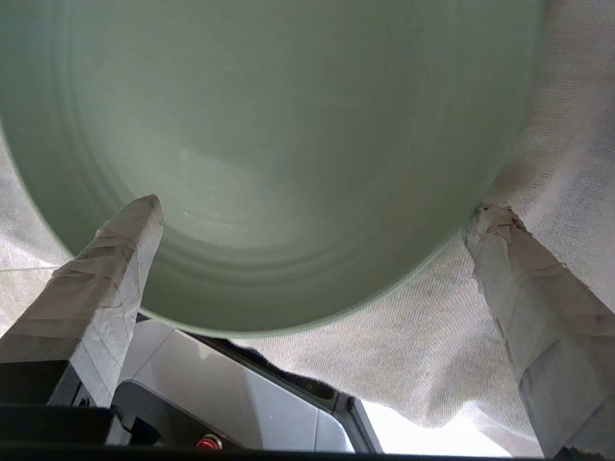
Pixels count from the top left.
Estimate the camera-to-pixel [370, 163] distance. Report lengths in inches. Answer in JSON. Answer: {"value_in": 6.2}
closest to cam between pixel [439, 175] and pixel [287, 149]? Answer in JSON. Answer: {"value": "pixel [439, 175]"}
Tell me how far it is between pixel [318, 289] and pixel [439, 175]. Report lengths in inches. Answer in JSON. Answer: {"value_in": 2.3}
